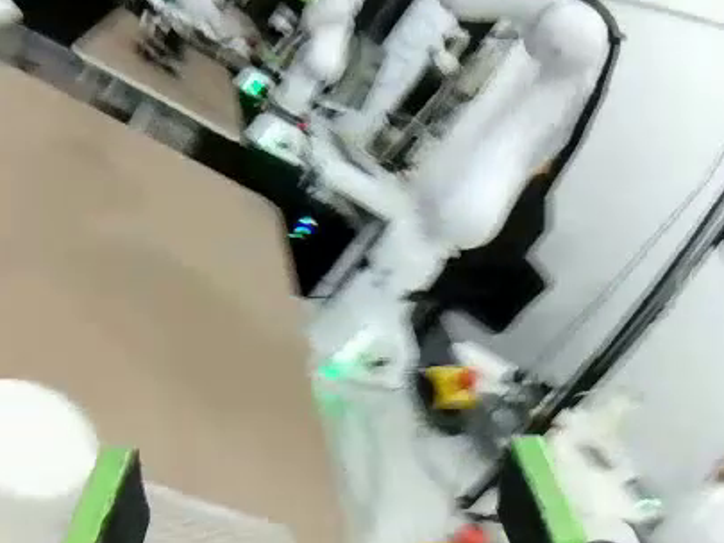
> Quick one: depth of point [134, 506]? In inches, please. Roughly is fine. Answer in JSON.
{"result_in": 5}
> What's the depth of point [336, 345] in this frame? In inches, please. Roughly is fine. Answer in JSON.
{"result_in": 43}
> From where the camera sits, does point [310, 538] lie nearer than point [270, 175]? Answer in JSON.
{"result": true}
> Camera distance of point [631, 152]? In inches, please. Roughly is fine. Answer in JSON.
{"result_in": 134}
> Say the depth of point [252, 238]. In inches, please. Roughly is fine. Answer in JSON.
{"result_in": 39}
